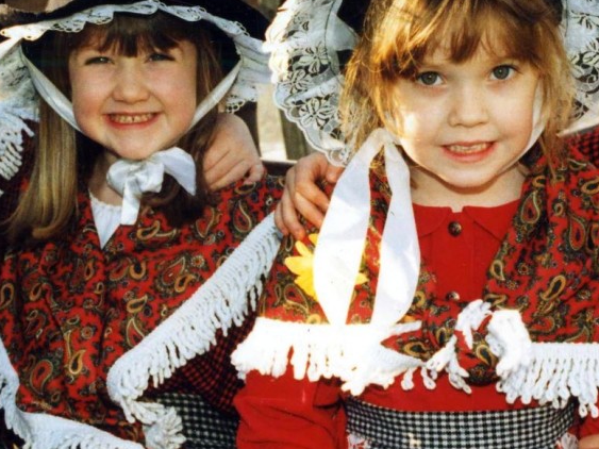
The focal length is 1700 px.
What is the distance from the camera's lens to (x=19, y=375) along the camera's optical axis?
103 inches

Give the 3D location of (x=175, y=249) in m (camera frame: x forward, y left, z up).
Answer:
(2.56, 0.19, -0.04)

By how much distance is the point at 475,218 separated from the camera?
7.87 feet

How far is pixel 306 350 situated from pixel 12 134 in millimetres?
730

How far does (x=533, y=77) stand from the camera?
7.68 ft

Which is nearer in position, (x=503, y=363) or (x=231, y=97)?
(x=503, y=363)

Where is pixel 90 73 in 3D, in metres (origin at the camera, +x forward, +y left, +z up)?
(2.59, 0.32, 0.23)

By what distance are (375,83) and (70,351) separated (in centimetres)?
61

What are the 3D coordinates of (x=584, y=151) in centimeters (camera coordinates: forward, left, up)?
(253, -42, 11)

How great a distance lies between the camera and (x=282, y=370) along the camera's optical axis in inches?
93.1

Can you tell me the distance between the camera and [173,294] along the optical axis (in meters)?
2.54

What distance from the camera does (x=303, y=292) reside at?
2.41 metres

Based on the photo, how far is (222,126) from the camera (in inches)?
106

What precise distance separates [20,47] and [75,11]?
242mm

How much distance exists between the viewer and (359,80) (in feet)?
8.00

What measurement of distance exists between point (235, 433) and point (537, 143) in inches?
25.2

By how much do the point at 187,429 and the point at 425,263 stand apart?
0.46m

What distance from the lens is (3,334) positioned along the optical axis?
2.67 m

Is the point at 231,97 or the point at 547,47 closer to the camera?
the point at 547,47

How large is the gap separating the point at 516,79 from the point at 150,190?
0.59 metres
